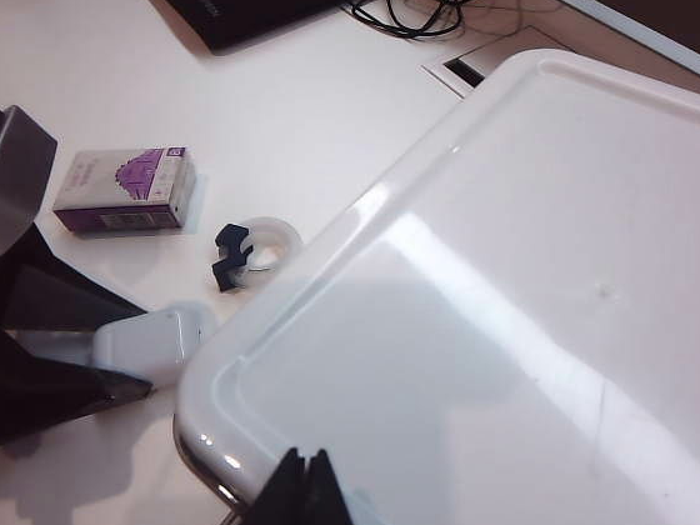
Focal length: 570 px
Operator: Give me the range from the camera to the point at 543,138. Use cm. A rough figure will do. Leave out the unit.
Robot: 16
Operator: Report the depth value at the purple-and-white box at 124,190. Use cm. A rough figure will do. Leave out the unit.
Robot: 36
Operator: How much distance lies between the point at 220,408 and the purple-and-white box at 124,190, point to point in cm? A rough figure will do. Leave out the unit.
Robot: 28
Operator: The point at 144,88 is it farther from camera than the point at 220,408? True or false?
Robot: True
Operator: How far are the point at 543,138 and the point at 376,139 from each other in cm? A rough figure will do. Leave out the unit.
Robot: 26
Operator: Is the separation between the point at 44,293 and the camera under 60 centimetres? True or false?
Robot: True
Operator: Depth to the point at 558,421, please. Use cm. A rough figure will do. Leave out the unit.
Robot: 11
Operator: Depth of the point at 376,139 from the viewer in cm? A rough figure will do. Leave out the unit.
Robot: 41
